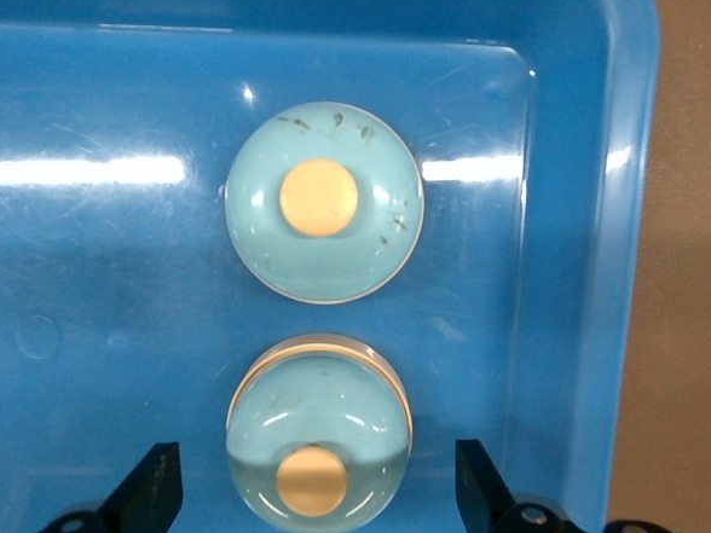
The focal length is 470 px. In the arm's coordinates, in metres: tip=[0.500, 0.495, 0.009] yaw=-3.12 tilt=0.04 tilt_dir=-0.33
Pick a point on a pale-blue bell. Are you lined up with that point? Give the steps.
Pale-blue bell: at (318, 444)
Going straight down, the gripper lands at: (318, 448)
Error right in the image ≈ 0.003 m
Error up in the image ≈ 0.017 m
Image right, in the arm's axes = (cos(yaw), sin(yaw)) = (cos(-3.12), sin(-3.12)) = (-1.000, -0.022)
Image up, in the arm's axes = (-sin(yaw), cos(yaw)) = (0.022, -1.000)
Move = error right · image right + error up · image up = 0.003 · (-1.000, -0.022) + 0.017 · (0.022, -1.000) = (-0.003, -0.017) m
Target = tip + move = (0.500, 0.495) + (-0.003, -0.017) = (0.497, 0.478) m
Distance to move = √((-0.003)² + (-0.017)²) = 0.017 m
Lined up (within 0.02 m)? 0.017 < 0.02, so yes
